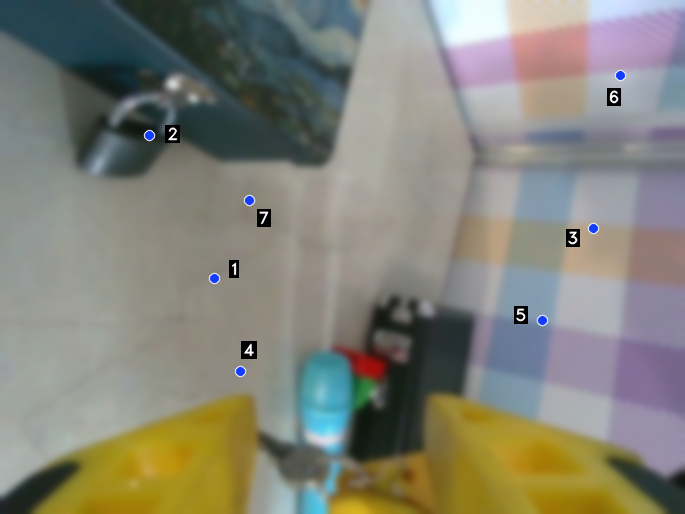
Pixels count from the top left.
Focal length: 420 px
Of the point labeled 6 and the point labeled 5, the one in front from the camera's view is the point labeled 6.
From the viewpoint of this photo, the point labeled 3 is sixty-seven centimetres away.
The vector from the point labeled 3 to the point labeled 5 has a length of seventeen centimetres.
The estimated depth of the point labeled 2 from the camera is nineteen centimetres.
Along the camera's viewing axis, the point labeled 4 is thirty centimetres out.
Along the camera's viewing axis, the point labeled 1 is twenty-seven centimetres out.
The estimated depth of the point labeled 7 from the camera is twenty-nine centimetres.
